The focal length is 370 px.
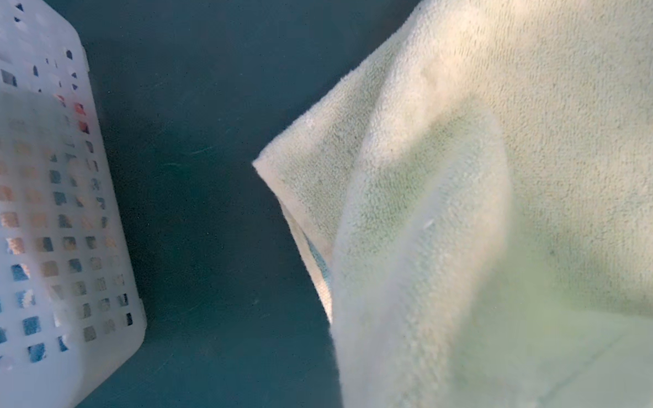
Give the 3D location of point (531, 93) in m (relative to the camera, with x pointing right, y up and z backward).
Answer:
(0.093, 0.047, -0.155)

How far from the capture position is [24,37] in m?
0.201

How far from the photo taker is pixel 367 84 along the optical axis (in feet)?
0.592

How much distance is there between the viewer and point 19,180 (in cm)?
17.6

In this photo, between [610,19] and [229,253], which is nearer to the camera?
[610,19]

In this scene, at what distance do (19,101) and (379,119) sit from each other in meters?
0.162

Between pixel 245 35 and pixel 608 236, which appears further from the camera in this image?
pixel 245 35

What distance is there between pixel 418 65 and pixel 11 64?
18.4cm

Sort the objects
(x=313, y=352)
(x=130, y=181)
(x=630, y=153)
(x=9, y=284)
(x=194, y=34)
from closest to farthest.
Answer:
(x=630, y=153)
(x=9, y=284)
(x=313, y=352)
(x=194, y=34)
(x=130, y=181)

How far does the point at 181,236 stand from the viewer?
23.5cm

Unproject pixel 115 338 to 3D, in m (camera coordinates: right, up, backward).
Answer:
(-0.106, -0.064, -0.207)

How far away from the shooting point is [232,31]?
8.56 inches

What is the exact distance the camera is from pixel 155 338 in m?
0.244

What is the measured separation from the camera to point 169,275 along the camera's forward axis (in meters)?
0.239

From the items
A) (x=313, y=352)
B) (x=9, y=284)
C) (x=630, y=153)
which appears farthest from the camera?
(x=313, y=352)

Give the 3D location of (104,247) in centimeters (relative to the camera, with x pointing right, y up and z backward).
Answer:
(-11.6, -2.1, -21.8)

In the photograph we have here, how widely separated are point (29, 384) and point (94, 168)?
10.8 cm

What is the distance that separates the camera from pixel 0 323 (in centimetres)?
15.1

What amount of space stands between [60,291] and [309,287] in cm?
11.0

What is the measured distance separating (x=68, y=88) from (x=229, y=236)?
0.114 m

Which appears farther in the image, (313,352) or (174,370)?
(174,370)

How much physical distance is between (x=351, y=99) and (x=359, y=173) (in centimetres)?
4.3

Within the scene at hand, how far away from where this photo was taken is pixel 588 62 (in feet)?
0.479
